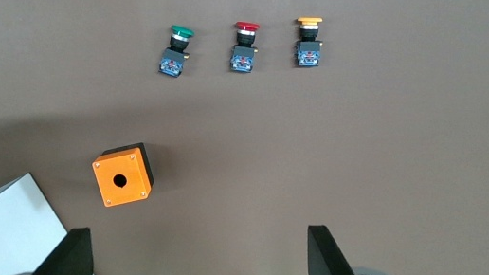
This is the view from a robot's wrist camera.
<question>How far do I shift left or right to line up with the orange box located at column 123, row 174? Use centimeters. Just the number. Count left as positive.</question>
<answer>+14.4</answer>
<question>Question for the scene: gripper goes 51 cm ahead in its facing direction — is the orange box still beyond it? Write 1 for yes and 0 for no.</question>
<answer>0</answer>
